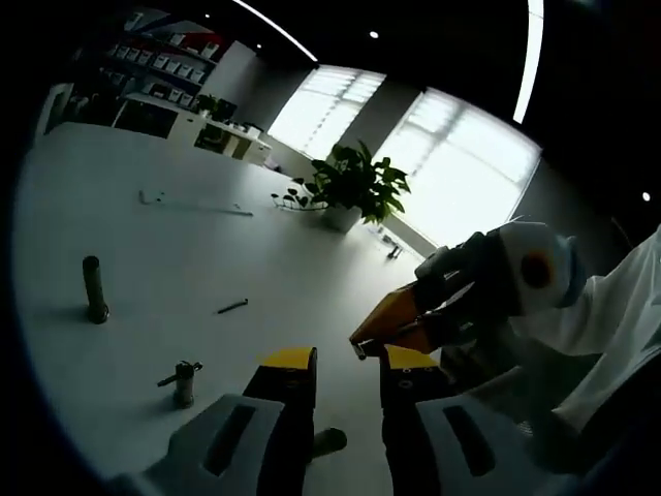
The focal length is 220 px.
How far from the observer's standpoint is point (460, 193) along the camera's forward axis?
2.161 m

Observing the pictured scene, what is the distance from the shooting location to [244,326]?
0.775 feet

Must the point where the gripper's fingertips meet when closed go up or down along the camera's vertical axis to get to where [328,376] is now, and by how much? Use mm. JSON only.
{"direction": "down", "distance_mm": 98}

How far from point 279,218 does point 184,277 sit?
1.332 ft

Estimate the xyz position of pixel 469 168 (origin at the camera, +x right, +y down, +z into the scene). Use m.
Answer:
(1.442, -0.966, 2.094)

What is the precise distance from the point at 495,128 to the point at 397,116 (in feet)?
4.274

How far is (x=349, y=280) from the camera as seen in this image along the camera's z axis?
0.538 metres

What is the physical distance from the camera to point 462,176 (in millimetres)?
2139

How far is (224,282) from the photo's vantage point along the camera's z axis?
0.274 m

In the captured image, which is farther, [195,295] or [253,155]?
[253,155]

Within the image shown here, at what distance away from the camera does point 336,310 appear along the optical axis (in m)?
0.389

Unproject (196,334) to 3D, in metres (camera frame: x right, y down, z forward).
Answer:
(-0.156, 0.086, 0.181)

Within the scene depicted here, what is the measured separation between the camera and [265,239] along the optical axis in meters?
0.460

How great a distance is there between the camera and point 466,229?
2.148 metres

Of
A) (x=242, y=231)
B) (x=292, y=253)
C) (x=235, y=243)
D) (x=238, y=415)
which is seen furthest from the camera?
(x=292, y=253)

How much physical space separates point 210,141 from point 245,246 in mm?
4086

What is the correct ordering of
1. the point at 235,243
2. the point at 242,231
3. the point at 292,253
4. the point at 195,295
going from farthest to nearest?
the point at 292,253 > the point at 242,231 > the point at 235,243 > the point at 195,295

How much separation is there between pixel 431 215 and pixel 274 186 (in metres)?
1.938

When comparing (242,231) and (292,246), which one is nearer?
(242,231)

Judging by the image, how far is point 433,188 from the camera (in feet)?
7.573

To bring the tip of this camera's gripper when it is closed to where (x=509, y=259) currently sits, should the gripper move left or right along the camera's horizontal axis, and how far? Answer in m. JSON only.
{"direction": "right", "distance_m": 0.119}

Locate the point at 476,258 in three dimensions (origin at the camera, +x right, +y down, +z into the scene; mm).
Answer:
(102, 5, 147)

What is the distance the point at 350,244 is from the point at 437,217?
6.024 ft

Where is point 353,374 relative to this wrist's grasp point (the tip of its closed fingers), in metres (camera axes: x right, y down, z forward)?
(0.010, 0.111, 0.156)

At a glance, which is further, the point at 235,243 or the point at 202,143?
the point at 202,143

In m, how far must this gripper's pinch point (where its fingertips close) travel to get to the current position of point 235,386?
0.137

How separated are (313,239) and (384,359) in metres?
0.553
